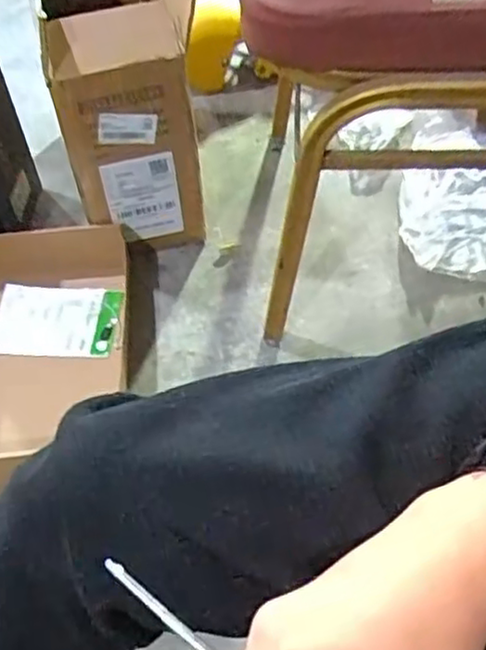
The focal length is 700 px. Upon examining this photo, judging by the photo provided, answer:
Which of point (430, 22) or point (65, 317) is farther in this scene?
point (65, 317)

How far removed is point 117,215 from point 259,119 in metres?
0.43

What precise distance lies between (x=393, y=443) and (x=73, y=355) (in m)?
0.75

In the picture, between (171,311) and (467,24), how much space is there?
1.818 ft

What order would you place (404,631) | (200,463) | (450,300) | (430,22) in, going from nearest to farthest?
(404,631) < (200,463) < (430,22) < (450,300)

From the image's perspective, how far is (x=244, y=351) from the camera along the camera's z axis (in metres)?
0.99

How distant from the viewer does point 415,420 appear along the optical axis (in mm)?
346

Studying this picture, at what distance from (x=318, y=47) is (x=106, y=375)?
53.5 centimetres

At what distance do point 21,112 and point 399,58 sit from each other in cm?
82.8

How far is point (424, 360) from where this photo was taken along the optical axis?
0.38 metres

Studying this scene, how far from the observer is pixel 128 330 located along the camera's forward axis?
100.8 centimetres

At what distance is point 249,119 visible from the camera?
1.34 metres

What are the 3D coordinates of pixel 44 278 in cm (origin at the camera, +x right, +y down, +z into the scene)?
(-32.1, -7.5, 110.6)

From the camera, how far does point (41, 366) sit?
96.2cm

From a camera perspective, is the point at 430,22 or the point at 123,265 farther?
the point at 123,265

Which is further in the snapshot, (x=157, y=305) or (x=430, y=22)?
(x=157, y=305)

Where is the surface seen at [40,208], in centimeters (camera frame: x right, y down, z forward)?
(-33.2, -19.0, 111.6)

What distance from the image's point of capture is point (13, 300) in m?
1.03

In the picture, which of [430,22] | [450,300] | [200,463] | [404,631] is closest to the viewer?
[404,631]

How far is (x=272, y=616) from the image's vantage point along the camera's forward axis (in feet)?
0.88

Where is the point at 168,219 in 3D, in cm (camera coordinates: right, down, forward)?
(-11.4, -16.1, 105.0)

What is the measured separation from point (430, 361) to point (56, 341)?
734mm

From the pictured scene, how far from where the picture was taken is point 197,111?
4.358 feet
